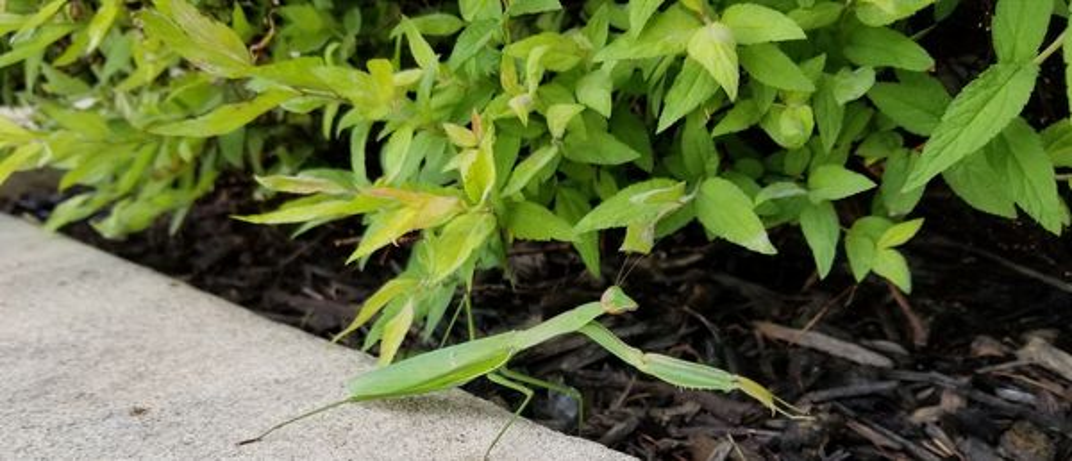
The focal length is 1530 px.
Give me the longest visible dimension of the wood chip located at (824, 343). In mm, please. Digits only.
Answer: 43
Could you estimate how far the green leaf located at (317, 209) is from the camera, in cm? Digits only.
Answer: 39.9
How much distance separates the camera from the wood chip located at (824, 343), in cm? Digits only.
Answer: 46.2
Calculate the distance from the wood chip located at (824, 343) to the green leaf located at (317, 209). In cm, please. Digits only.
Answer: 16.3
